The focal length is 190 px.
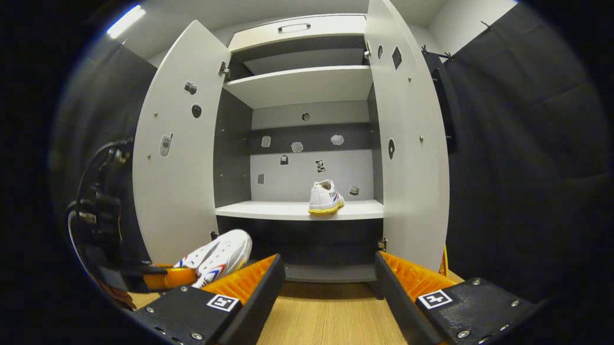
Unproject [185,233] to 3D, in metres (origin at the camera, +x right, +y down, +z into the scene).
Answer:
(-0.307, 0.171, 0.375)

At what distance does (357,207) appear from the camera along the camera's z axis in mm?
541

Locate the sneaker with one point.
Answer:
[219, 254]

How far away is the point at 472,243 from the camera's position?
2.042 feet

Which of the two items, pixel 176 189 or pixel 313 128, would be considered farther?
pixel 313 128

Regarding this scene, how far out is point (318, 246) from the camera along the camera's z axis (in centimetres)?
64.9

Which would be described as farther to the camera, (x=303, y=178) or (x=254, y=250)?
(x=303, y=178)

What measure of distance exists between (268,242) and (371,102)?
728mm

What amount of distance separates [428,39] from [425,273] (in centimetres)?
243.4

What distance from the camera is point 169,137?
1.103 ft

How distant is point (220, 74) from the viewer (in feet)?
1.62

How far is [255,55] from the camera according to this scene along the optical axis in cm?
59.1

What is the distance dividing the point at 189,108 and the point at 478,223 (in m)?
1.28

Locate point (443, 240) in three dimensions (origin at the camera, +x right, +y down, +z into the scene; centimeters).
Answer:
(14.9, 8.9, 15.6)

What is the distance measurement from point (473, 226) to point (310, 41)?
3.987 ft

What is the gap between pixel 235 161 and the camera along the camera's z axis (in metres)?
0.67

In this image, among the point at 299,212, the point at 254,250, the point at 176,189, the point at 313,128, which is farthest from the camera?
the point at 313,128

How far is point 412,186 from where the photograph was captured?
24.1 cm
